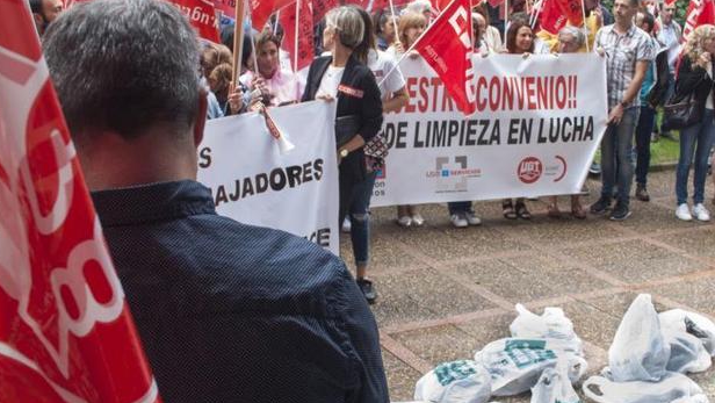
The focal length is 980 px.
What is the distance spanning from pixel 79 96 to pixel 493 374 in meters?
3.75

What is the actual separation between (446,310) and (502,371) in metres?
1.36

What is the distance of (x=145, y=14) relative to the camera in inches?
57.9

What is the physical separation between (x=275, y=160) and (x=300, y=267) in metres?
3.90

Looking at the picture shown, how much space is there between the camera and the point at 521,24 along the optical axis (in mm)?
9006

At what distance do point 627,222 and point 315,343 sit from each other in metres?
7.82

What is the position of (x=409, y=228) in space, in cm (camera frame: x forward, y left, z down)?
(848, -45, 23)

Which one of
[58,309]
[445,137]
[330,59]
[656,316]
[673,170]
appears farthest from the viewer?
[673,170]

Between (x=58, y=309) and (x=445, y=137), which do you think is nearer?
(x=58, y=309)

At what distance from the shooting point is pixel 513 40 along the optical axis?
8.97 m

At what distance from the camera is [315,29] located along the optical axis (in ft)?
34.4

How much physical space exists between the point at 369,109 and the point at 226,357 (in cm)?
465

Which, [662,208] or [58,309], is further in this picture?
[662,208]

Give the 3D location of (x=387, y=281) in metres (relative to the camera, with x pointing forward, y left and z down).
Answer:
(6.85, -0.21, 0.56)

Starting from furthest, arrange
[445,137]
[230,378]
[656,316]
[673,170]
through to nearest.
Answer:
[673,170], [445,137], [656,316], [230,378]

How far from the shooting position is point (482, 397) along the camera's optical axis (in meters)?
4.57

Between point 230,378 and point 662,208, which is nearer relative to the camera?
point 230,378

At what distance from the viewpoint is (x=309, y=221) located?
548 centimetres

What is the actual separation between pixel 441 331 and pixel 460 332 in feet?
0.37

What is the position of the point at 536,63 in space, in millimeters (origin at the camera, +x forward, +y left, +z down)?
(8772, -1622, -1250)

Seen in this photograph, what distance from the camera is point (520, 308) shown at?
5681mm

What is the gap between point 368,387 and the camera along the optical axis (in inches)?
61.1

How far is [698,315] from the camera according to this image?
5688 millimetres
